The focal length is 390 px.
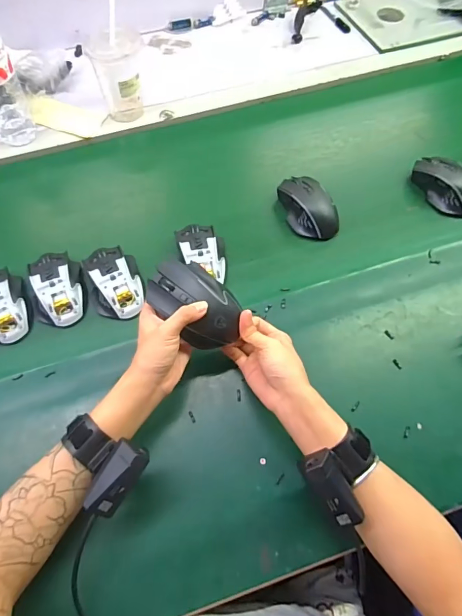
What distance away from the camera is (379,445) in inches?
18.39

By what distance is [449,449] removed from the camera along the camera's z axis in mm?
474

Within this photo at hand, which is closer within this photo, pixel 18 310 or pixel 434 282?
pixel 18 310

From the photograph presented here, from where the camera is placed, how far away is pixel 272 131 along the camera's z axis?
0.701 meters

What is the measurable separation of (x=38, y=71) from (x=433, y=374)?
821 mm

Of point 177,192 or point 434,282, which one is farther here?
point 177,192

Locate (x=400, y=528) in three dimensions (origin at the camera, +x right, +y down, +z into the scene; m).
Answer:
(0.158, 0.208, 0.393)

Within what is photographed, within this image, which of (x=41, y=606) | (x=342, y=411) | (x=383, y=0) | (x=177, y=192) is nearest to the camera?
(x=41, y=606)

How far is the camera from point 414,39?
0.825 metres

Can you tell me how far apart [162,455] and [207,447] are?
2.12 inches

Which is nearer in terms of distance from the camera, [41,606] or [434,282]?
[41,606]

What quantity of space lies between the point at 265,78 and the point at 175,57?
19.6 cm

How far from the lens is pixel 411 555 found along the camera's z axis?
38.1 cm

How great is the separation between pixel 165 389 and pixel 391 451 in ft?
0.865

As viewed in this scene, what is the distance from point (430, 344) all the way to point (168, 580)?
1.353 ft

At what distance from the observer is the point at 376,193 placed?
0.652m

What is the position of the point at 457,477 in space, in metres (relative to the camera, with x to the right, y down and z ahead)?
(0.245, 0.186, 0.462)

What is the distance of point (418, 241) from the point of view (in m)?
0.607

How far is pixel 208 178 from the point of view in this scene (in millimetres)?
661

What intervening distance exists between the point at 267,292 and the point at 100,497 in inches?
12.93

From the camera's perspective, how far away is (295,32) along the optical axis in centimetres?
83.7

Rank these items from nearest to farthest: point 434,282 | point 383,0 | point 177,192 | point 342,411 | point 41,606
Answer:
point 41,606 → point 342,411 → point 434,282 → point 177,192 → point 383,0

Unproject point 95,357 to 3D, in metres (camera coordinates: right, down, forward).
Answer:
(-0.181, 0.065, 0.507)
